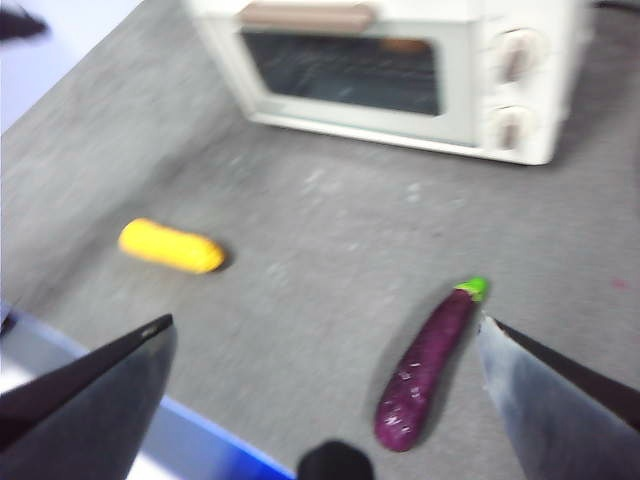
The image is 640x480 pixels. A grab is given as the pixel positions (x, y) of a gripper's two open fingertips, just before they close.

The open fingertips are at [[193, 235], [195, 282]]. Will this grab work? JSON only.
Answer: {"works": true}

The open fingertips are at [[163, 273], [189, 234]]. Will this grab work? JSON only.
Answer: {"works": true}

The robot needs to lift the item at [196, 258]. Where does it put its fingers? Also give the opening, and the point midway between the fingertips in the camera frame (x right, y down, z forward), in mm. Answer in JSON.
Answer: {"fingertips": [[165, 277], [187, 230]], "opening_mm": 63, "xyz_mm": [-174, 17, 518]}

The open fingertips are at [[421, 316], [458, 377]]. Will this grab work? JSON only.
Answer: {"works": true}

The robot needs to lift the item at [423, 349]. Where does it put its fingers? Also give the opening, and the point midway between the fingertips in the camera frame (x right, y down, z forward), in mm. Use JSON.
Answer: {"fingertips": [[403, 343], [462, 370]], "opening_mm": 53, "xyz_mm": [87, 99, 380]}

